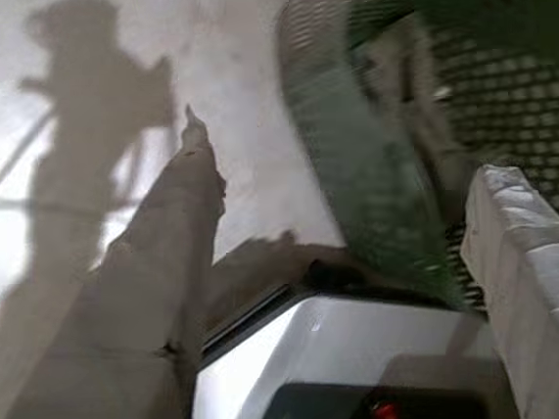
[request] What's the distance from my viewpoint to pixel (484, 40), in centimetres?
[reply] ~78.6 cm
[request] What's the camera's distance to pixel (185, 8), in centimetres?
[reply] ~82.0 cm
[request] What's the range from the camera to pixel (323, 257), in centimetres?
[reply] ~91.0 cm
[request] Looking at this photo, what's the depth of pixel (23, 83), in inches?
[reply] ~30.2 in
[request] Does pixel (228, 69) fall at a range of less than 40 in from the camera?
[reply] Yes
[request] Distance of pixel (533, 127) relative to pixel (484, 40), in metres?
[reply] ~0.123 m
